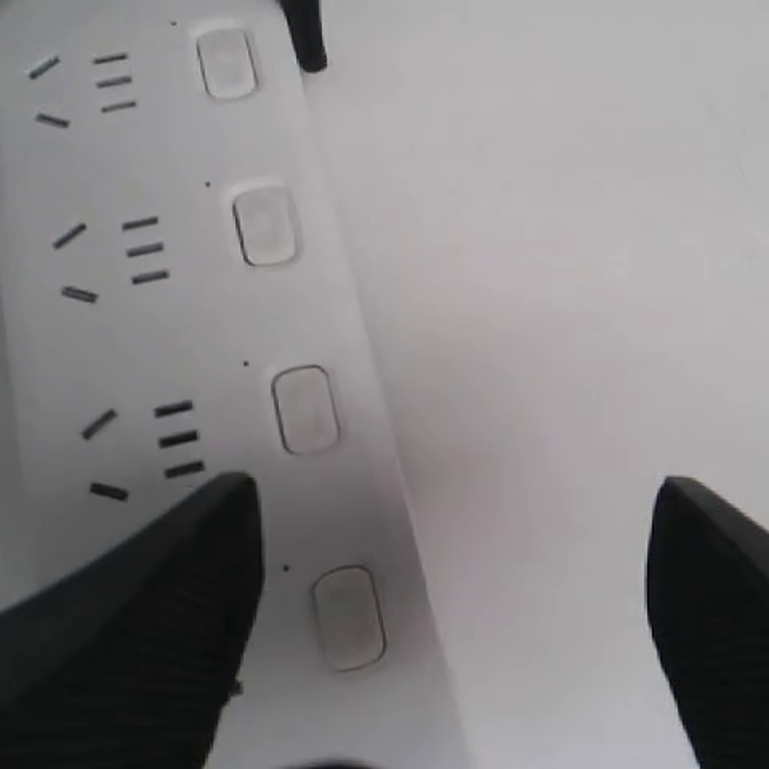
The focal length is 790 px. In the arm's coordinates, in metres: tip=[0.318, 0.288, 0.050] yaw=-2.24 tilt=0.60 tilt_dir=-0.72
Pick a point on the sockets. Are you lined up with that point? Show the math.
Sockets: at (135, 449)
Going straight down, the gripper lands at: (436, 562)
Gap right in the image ≈ -0.060 m
Gap up in the image ≈ 0.021 m
Image right, in the arm's axes = (cos(yaw), sin(yaw)) = (cos(-2.24), sin(-2.24)) = (-0.620, -0.784)
Image up, in the arm's axes = (-sin(yaw), cos(yaw)) = (0.784, -0.620)
Move = gap right × image right + gap up × image up = -0.060 × (-0.620, -0.784) + 0.021 × (0.784, -0.620) = (0.054, 0.034) m
Goal = tip + move = (0.318, 0.288) + (0.054, 0.034) = (0.372, 0.322) m
Distance to move = √(0.054² + 0.034²) = 0.064 m
Lined up (within 0.02 m)? 0.064 ≥ 0.02, so no
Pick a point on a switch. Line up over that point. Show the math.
Switch: at (345, 617)
Going straight down, the gripper lands at: (436, 562)
Gap right in the image ≈ -0.018 m
Gap up in the image ≈ -0.009 m
Image right, in the arm's axes = (cos(yaw), sin(yaw)) = (cos(-2.24), sin(-2.24)) = (-0.620, -0.784)
Image up, in the arm's axes = (-sin(yaw), cos(yaw)) = (0.784, -0.620)
Move = gap right × image right + gap up × image up = -0.018 × (-0.620, -0.784) + (-0.009) × (0.784, -0.620) = (0.004, 0.020) m
Goal = tip + move = (0.318, 0.288) + (0.004, 0.020) = (0.322, 0.308) m
Distance to move = √(0.004² + 0.020²) = 0.02040 m
Lined up already (within 0.02 m)? 0.02040 ≥ 0.02, so no
